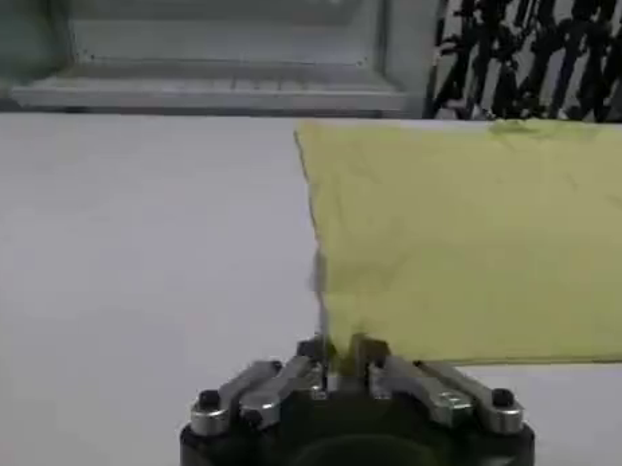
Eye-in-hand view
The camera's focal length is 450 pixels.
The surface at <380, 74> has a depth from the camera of 1.28m.
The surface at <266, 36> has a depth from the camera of 1.31m.
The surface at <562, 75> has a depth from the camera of 1.24m.
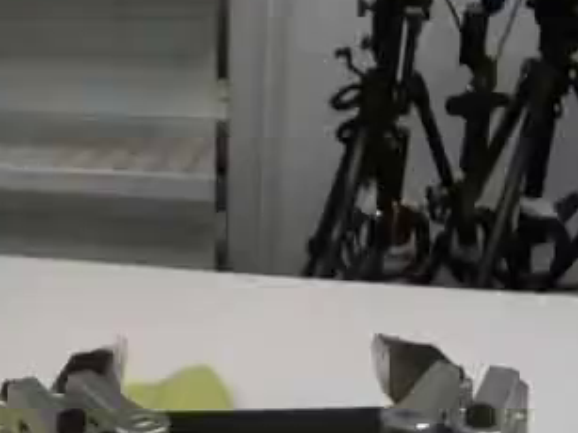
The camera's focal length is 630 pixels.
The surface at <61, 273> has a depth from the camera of 0.50m.
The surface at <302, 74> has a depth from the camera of 1.39m.
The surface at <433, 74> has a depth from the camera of 1.40m.
